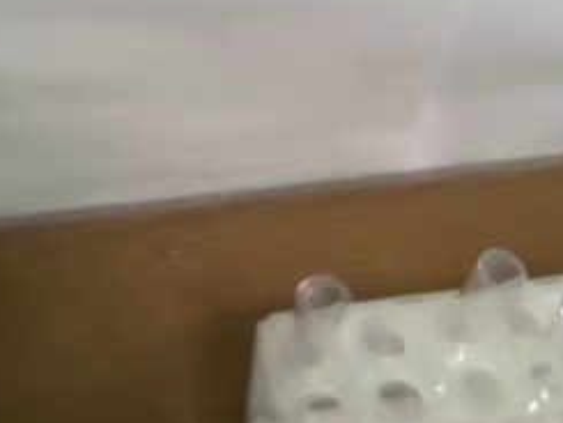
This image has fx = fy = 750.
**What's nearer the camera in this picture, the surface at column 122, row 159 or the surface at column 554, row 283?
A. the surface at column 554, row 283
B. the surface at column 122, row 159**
A

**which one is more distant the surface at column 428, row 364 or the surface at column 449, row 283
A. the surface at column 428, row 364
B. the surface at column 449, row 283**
B

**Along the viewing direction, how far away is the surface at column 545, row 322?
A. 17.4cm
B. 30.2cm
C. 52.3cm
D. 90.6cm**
B

